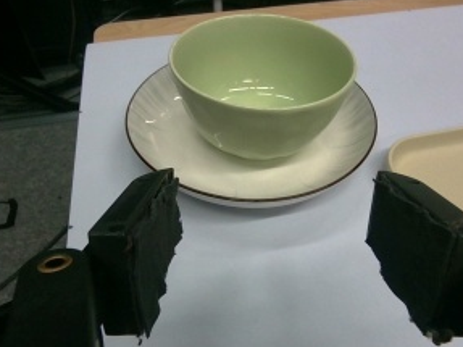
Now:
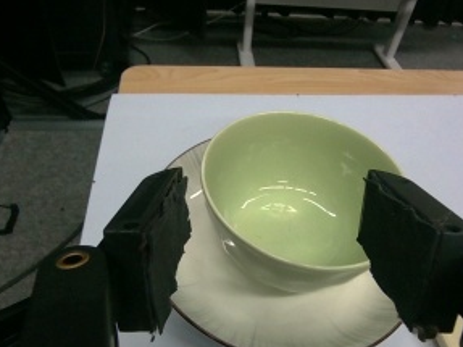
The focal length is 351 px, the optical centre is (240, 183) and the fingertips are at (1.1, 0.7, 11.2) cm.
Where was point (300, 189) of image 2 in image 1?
[267, 87]
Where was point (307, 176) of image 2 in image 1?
[272, 75]
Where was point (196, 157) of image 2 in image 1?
[168, 73]
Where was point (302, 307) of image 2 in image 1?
[277, 175]
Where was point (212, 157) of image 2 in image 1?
[179, 53]
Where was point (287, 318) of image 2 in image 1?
[264, 185]
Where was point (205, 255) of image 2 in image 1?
[187, 150]
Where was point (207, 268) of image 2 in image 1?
[188, 159]
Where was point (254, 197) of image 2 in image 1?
[225, 97]
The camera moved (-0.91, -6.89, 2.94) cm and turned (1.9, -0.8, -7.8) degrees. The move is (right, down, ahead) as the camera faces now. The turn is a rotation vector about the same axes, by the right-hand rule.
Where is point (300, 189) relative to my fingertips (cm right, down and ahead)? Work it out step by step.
Match in image 1: (267, 87)
Lens distortion: small
Corrected for the turn = (267, 87) rotated by (-1.9, 0.8, 7.8) degrees = (284, 104)
Disparity in y = 104 - 189 = -85 px
Pixels from centre = 104 - 183 = -79 px
Depth = (focal length · move down - pixels from centre · move ahead) / disparity = (351 · (-6.89) - (-79) · 2.94) / (-85) = (-2418.39 - (-232.26)) / (-85) = -2186.13 / (-85) = 25.7 cm
Right of the camera = (x - centre x) · depth / focal length = (300 - 240) · 25.7 / 351 = 4.4 cm
Down from the camera = (y - centre y) · depth / focal length = (189 - 183) · 25.7 / 351 = 0.4 cm
Offset = (right, down, depth) - fingertips = (4.4, 0.4, 25.7) - (1.1, 0.7, 11.2) = (3.3, -0.3, 14.5) cm
Is that point where the fingertips would close? no
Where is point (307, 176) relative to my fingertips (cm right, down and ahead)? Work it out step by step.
Match in image 1: (272, 75)
Lens distortion: small
Corrected for the turn = (272, 75) rotated by (-1.9, 0.8, 7.8) degrees = (290, 93)
Disparity in y = 93 - 176 = -83 px
Pixels from centre = 93 - 183 = -90 px
Depth = (focal length · move down - pixels from centre · move ahead) / disparity = (351 · (-6.89) - (-90) · 2.94) / (-83) = (-2418.39 - (-264.6)) / (-83) = -2153.79 / (-83) = 25.9 cm
Right of the camera = (x - centre x) · depth / focal length = (307 - 240) · 25.9 / 351 = 4.9 cm
Down from the camera = (y - centre y) · depth / focal length = (176 - 183) · 25.9 / 351 = -0.5 cm
Offset = (right, down, depth) - fingertips = (4.9, -0.5, 25.9) - (1.1, 0.7, 11.2) = (3.8, -1.2, 14.7) cm
Is that point where the fingertips would close? no
